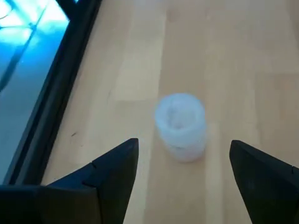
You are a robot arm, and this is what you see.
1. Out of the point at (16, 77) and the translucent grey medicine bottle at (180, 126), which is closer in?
The translucent grey medicine bottle at (180, 126).
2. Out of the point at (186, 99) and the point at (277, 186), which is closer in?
The point at (277, 186).
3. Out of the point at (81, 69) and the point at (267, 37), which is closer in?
The point at (267, 37).
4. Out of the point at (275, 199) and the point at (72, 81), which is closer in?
The point at (275, 199).
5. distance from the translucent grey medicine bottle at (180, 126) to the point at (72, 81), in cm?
About 16.2 cm.
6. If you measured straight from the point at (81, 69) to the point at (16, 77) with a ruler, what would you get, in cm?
About 8.8 cm.
